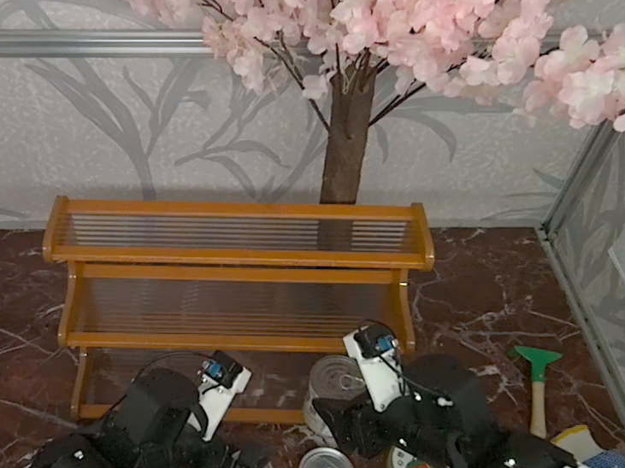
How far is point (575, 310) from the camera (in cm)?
115.1
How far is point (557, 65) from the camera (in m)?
0.521
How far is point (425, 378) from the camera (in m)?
0.610
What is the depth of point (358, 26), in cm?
62.5
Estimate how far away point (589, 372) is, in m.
1.034
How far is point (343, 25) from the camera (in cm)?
62.3
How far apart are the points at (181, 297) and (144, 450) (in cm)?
54.3
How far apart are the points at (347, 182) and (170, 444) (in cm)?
47.0
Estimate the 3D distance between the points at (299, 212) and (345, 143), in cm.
11.3
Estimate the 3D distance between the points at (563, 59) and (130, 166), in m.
0.796
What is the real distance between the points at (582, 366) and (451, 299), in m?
0.231
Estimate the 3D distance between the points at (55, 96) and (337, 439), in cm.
72.5
